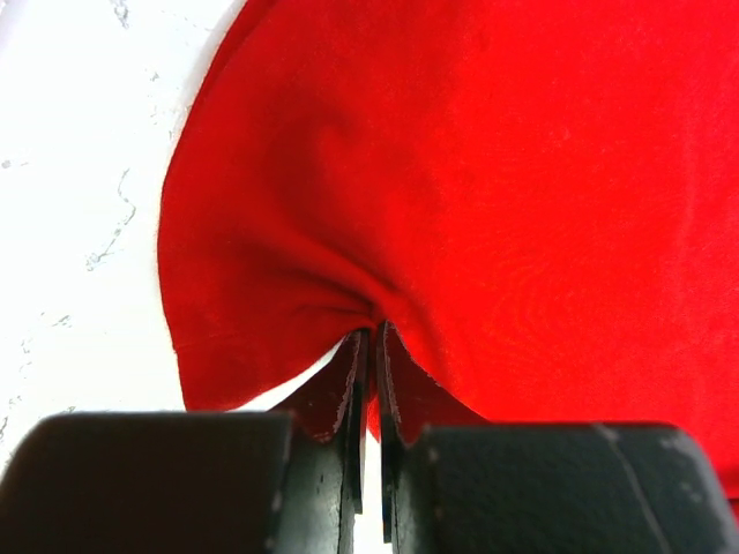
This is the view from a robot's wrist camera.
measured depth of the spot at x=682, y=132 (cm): 15.8
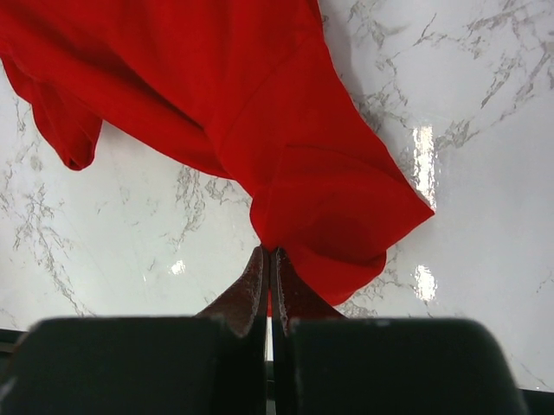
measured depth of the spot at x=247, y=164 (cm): 19.9
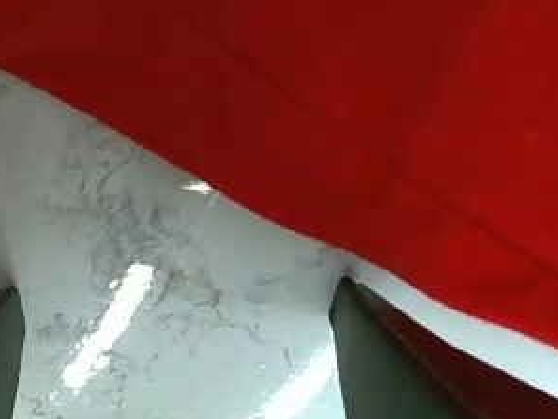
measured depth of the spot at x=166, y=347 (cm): 15.7
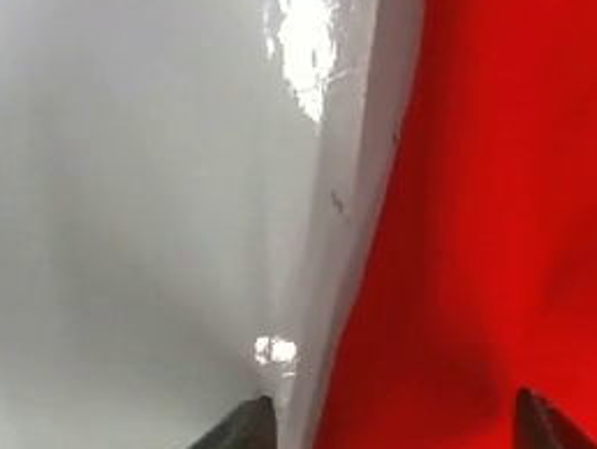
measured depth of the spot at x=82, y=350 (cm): 13.8
